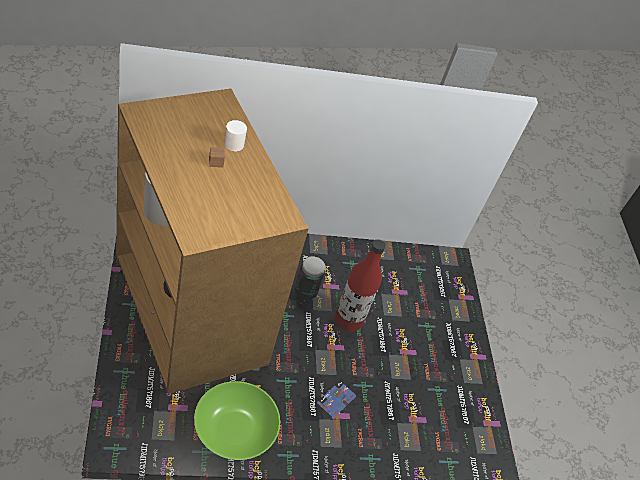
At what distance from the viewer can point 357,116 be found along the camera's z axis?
1.958m

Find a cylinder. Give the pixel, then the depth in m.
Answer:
[235, 135], 1.597 m

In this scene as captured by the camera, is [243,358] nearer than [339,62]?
Yes

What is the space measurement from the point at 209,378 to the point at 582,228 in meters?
2.397

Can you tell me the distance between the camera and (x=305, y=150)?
203.7cm

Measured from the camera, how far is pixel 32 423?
2.582 metres

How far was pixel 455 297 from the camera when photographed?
216.1cm

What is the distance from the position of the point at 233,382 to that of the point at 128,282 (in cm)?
38.5

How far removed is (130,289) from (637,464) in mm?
2025

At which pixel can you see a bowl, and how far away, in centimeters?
[237, 420], 179.7 centimeters

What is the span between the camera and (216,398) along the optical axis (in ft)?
5.902

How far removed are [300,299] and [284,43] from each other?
236.0 centimetres

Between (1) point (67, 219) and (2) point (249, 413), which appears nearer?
(2) point (249, 413)

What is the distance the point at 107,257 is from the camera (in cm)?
305.8

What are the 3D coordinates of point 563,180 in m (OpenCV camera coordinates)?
(1.181, -0.289, 3.890)

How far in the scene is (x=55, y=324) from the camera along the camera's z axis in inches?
111.37

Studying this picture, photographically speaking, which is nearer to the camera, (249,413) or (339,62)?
(249,413)

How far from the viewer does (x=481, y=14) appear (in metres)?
4.281

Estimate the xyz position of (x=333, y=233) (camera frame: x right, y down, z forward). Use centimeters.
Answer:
(3.9, -1.9, 229.3)
